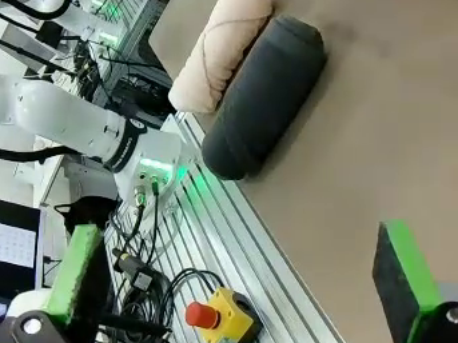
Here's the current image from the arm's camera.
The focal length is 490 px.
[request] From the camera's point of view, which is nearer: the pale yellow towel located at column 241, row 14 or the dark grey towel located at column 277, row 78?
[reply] The dark grey towel.
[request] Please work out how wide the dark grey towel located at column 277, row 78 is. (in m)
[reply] 0.083 meters.
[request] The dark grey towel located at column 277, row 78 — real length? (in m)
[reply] 0.207 meters.
